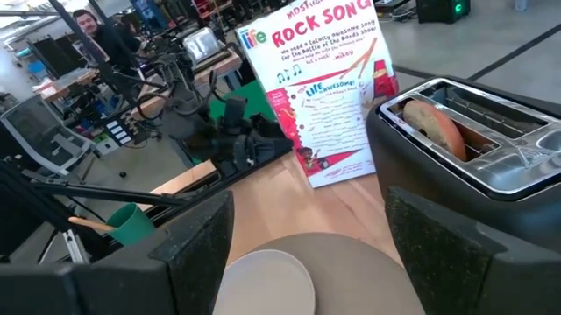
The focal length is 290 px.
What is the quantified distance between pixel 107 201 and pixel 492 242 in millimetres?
785

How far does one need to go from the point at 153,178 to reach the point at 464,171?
2.893 meters

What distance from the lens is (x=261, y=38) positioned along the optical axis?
1.463 feet

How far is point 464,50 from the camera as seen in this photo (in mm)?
2401

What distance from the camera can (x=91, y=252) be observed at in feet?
2.170

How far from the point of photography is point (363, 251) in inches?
16.40

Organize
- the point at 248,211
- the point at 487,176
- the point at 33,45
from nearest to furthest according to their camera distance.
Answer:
1. the point at 487,176
2. the point at 248,211
3. the point at 33,45

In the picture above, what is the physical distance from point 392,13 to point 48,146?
13.441 feet

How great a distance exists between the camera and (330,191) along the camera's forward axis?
543 millimetres

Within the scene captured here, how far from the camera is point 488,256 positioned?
5.9 centimetres

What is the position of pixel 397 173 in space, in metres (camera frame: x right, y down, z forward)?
(0.141, 0.021, 0.341)

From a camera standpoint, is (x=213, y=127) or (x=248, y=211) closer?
(x=213, y=127)

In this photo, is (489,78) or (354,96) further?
(489,78)

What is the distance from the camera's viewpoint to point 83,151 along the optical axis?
285.0 cm

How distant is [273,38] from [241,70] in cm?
158.8

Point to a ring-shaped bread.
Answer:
(434, 127)

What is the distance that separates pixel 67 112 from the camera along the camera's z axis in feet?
5.379

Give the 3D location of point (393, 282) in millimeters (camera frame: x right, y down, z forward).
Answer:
(146, 163, 365)
